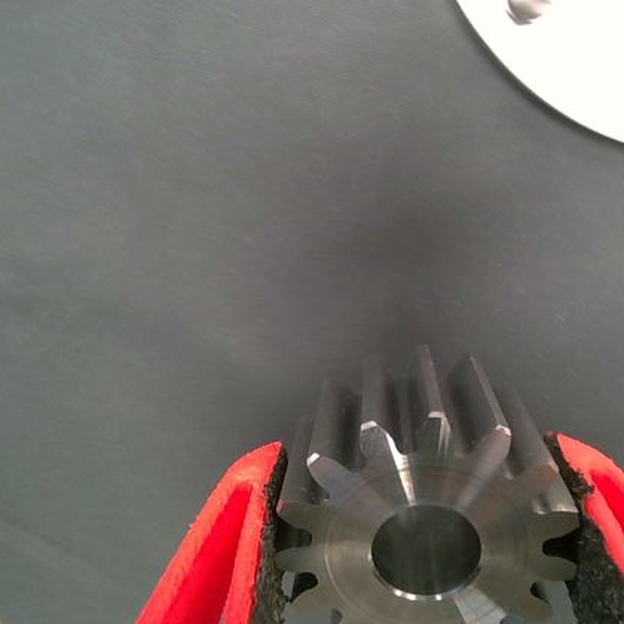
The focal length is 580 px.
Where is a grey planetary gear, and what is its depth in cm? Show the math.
Location: (427, 494)
Edge pixels: (300, 574), (548, 450)
Apparent span = sqrt((548 - 300)**2 + (574 - 450)**2) = 277 px
Actual span ~ 3.9 cm
Depth = focal length * actual span / apparent span = 580 * 3.9 / 277 = 8.2 cm
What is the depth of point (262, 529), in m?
0.07
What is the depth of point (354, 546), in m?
0.08
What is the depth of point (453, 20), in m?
0.12
